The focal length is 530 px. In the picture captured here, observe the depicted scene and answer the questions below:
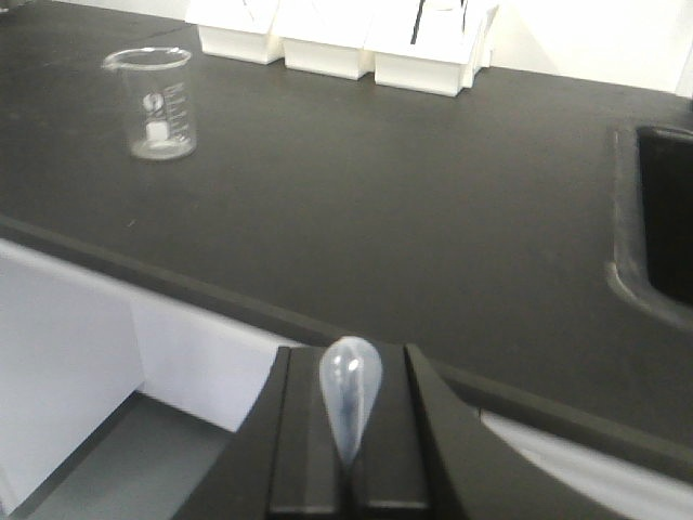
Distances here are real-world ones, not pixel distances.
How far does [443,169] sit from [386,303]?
0.24 m

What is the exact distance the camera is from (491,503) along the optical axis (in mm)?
68

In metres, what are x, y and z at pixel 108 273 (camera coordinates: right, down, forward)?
(-0.184, 0.024, 0.415)

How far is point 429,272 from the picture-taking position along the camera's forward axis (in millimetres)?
411

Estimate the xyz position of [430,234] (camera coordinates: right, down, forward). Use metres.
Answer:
(0.072, -0.007, 0.456)

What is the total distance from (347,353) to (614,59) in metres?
0.92

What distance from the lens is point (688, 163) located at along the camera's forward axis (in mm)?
687

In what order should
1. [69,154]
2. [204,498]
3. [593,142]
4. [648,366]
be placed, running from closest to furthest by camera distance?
[204,498] → [648,366] → [69,154] → [593,142]

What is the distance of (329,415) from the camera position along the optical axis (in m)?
0.09

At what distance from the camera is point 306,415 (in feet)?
0.31

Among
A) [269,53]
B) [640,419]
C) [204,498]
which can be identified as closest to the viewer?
[204,498]

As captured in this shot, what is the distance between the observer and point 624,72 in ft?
2.82

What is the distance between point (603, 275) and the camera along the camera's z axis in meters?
0.41

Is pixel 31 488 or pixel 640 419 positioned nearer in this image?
pixel 640 419

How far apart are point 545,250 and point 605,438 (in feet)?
0.58

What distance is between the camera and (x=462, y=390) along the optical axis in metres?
0.33

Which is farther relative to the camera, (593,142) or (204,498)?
(593,142)

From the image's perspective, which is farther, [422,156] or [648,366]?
[422,156]

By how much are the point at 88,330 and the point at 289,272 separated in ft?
2.41

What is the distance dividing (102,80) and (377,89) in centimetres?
39.4

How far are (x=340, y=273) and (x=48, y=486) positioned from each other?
93.6 cm

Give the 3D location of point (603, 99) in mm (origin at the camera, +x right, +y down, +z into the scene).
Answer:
(380, -213, 799)

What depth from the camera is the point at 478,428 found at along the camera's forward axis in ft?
0.28
